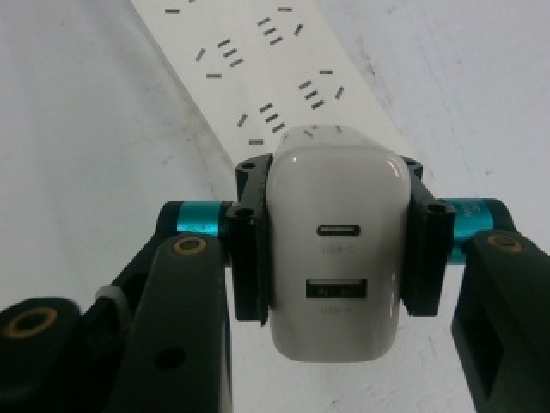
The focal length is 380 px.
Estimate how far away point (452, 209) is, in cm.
8.5
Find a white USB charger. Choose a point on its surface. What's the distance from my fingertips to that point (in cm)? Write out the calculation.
Where the fingertips would meet: at (324, 228), depth ≈ 11.2 cm
White USB charger: at (334, 241), depth ≈ 9.2 cm
Forward = object depth - fingertip depth = 9.2 - 11.2 = -2.0 cm
Right of the fingertips ≈ 0.1 cm
Down from the fingertips ≈ 0.2 cm
Total distance = √(forward² + right² + down²) = √((-2.0)² + 0.1² + 0.2²) = 2.0 cm
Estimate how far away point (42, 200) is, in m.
0.209
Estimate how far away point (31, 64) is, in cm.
21.6
